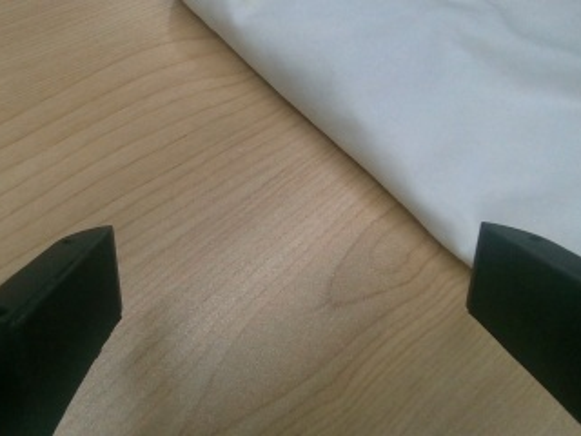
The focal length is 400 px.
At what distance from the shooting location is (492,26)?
172mm

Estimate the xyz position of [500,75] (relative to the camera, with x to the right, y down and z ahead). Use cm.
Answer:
(7.9, -5.4, 15.8)

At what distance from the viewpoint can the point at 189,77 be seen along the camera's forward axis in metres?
0.16

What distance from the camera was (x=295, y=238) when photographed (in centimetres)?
13.3

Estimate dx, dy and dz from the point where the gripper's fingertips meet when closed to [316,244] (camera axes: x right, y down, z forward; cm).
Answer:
(1.0, 0.1, 2.0)

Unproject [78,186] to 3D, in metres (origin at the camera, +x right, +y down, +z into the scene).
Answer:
(-0.075, -0.011, 0.132)

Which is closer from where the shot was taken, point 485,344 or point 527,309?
point 527,309

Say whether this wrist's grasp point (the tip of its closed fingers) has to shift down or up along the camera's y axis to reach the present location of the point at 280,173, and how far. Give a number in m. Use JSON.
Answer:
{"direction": "up", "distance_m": 0.024}

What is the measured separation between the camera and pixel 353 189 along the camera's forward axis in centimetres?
14.5

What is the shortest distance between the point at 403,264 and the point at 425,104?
5.7 centimetres

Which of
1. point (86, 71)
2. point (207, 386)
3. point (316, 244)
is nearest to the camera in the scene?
point (207, 386)

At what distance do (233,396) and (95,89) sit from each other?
128 mm

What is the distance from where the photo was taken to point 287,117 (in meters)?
0.16

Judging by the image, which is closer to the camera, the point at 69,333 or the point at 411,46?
the point at 69,333

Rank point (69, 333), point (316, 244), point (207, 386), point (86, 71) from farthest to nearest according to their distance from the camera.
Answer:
point (86, 71) → point (316, 244) → point (207, 386) → point (69, 333)

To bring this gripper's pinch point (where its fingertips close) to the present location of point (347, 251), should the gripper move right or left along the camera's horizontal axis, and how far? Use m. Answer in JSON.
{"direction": "right", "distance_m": 0.020}

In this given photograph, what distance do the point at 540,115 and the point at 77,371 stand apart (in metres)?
0.17

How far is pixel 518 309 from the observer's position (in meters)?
0.08

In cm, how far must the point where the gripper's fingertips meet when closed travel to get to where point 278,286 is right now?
1.8

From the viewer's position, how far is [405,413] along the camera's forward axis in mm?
113

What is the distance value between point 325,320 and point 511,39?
0.458 feet

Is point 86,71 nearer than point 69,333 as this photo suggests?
No

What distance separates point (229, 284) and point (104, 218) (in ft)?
0.16

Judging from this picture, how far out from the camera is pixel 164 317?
0.380ft

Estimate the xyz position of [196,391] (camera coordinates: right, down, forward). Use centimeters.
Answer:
(-2.6, 4.9, 10.8)

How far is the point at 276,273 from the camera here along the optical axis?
12.7cm

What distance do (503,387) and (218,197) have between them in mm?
105
